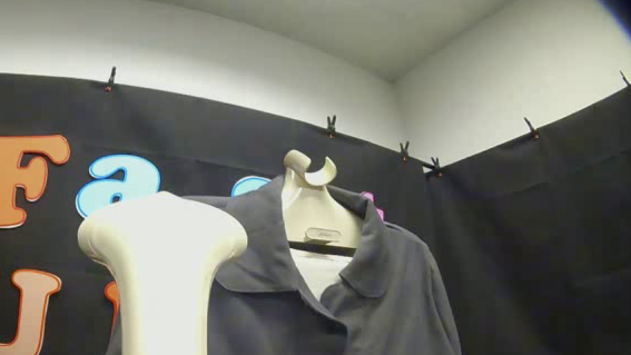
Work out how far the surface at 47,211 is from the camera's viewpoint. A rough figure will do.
around 0.8m

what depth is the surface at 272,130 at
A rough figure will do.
around 1.3m

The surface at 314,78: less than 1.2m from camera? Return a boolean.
false

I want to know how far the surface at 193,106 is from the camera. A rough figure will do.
around 1.2m

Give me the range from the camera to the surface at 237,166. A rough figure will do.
around 1.1m

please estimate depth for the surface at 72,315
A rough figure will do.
around 0.7m

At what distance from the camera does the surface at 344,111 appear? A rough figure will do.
around 2.4m

